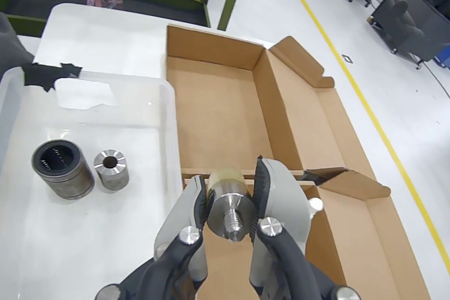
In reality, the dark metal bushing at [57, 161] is five centimetres wide.
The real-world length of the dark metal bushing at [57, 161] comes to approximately eight centimetres.
